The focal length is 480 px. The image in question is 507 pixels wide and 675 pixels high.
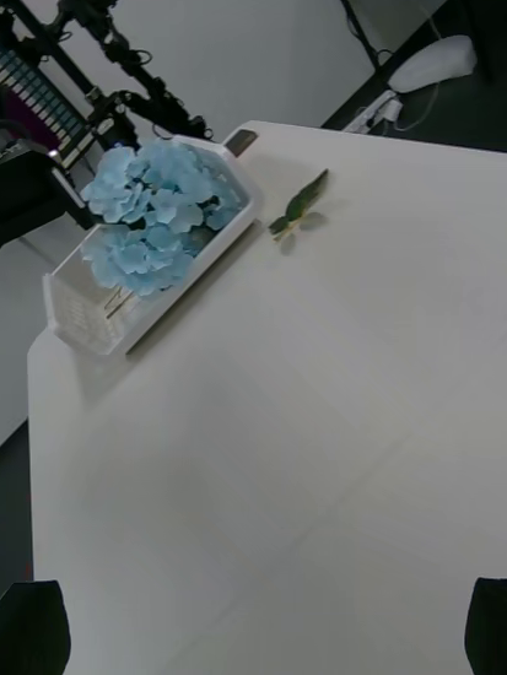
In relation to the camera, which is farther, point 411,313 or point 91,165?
point 91,165

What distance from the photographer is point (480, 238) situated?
1.492 ft

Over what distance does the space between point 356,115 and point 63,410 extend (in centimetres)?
213.8

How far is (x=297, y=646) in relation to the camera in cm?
33.4

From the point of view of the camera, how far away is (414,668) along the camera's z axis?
284 millimetres

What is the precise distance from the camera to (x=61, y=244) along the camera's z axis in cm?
225.1

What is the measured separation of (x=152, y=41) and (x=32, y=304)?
1302 mm

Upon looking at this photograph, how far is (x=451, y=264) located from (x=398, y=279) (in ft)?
0.174

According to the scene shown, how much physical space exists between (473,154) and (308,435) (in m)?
0.361

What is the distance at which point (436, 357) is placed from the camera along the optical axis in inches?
16.03

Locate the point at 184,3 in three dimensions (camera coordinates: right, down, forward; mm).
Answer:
(-287, -1400, 2054)

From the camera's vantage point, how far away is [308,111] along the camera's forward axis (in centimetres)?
246.2

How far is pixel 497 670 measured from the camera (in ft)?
0.279

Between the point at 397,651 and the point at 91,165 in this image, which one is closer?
the point at 397,651

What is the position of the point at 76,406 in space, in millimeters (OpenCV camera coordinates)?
(-285, 112, 775)

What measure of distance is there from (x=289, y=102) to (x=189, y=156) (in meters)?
1.917

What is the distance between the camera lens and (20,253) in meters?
2.195

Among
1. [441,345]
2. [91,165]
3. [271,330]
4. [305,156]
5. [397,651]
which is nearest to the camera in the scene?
[397,651]

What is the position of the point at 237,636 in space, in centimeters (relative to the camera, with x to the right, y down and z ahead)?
(-1.3, 23.4, 36.7)

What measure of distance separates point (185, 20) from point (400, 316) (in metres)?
2.140

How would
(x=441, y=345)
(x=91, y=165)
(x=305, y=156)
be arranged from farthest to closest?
(x=91, y=165) → (x=305, y=156) → (x=441, y=345)

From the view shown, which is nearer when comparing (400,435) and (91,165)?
(400,435)

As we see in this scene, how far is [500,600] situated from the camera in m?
0.086
